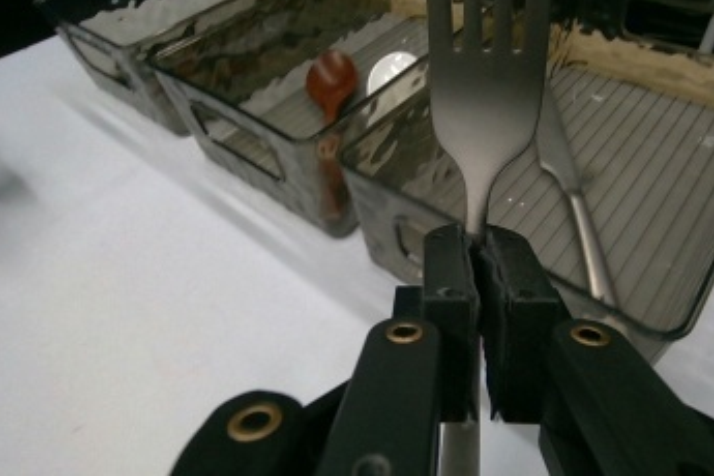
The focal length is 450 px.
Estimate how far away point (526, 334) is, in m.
0.07
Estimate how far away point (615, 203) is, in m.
0.27
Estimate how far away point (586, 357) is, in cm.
6.4
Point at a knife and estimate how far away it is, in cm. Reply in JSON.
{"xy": [553, 143], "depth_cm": 30.5}
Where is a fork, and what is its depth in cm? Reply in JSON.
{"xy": [485, 79], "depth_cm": 8.4}
